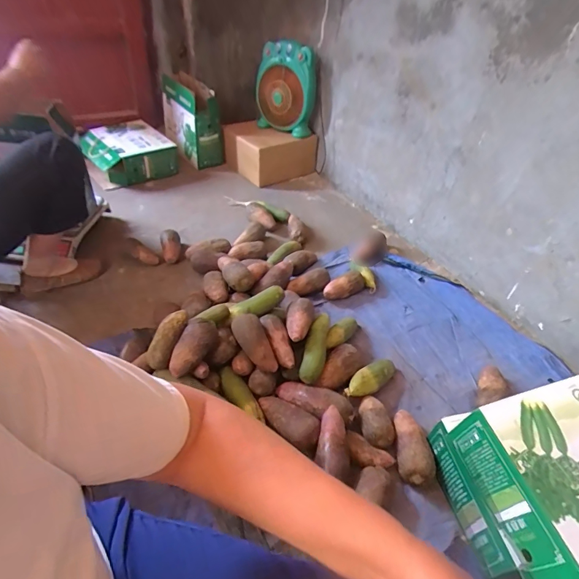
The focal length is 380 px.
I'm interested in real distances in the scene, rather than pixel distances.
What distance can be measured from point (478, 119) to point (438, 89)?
0.181 m

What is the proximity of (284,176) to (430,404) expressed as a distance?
1304 mm

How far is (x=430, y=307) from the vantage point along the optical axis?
1265 millimetres

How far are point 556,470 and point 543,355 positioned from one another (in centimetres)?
60.1

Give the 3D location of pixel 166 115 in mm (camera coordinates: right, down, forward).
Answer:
(-596, -845, 1861)

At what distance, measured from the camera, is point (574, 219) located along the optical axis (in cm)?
101.0

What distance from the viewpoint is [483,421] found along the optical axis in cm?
67.7

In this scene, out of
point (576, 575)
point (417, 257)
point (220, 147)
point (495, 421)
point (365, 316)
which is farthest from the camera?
point (220, 147)

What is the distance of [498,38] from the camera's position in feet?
3.352

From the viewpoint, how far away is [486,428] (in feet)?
2.194

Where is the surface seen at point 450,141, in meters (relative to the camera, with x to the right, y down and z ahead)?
(0.520, -0.478, 1.240)

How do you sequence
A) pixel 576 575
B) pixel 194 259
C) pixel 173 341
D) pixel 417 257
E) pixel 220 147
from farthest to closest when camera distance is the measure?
pixel 220 147 > pixel 417 257 > pixel 194 259 > pixel 173 341 > pixel 576 575

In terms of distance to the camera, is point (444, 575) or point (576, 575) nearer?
point (444, 575)

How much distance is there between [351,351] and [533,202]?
2.217 ft

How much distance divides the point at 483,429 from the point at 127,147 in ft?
5.599

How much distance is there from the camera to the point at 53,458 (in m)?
0.209

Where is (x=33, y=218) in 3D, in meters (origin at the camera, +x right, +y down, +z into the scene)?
(-0.661, -0.183, 0.991)

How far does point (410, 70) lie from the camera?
4.278 ft

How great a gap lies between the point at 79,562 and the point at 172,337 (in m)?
0.649

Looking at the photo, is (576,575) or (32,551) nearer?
(32,551)

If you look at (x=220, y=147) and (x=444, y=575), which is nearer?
(x=444, y=575)

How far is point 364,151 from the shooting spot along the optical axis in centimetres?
160.6

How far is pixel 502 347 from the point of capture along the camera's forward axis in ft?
3.744
